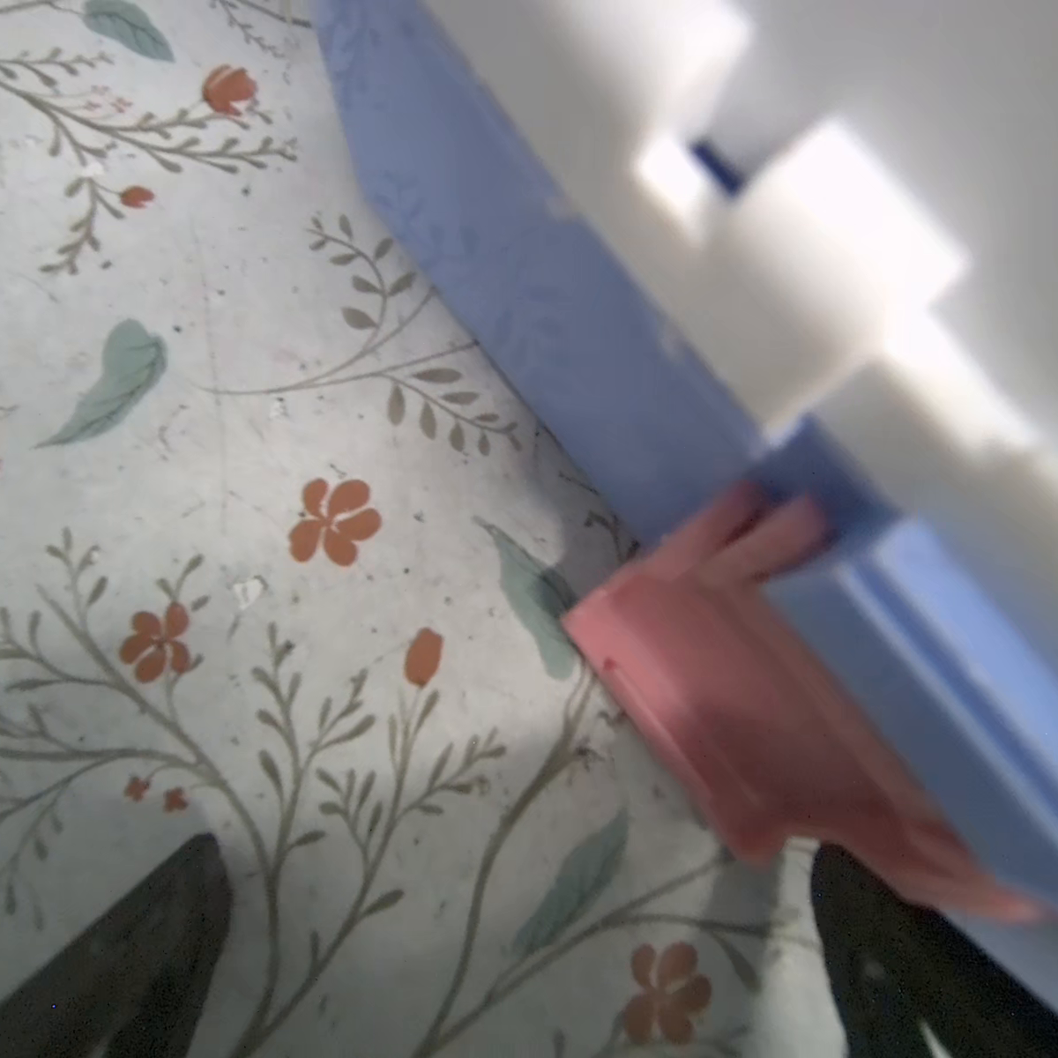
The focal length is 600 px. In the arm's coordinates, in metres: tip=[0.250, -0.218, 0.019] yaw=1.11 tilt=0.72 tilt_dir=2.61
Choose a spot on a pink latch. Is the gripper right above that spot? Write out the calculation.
Pink latch: at (724, 715)
Where the gripper would land: (508, 859)
Gap right in the picture ≈ 0.032 m
Gap up in the picture ≈ 0.023 m
Picture right, in the arm's axes = (cos(yaw), sin(yaw)) = (cos(1.11), sin(1.11)) = (0.445, 0.896)
Picture up, in the arm's axes = (-sin(yaw), cos(yaw)) = (-0.896, 0.445)
Move = gap right × picture right + gap up × picture up = 0.032 × (0.445, 0.896) + 0.023 × (-0.896, 0.445) = (-0.006, 0.039) m
Target = tip + move = (0.250, -0.218) + (-0.006, 0.039) = (0.244, -0.179) m
Distance to move = √((-0.006)² + 0.039²) = 0.039 m
Lined up (within 0.02 m)? 0.039 ≥ 0.02, so no
